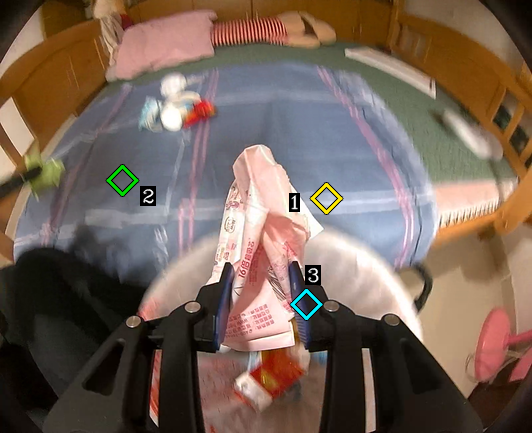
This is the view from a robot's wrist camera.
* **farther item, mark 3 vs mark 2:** mark 2
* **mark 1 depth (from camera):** 28 centimeters
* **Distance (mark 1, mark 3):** 22 centimeters
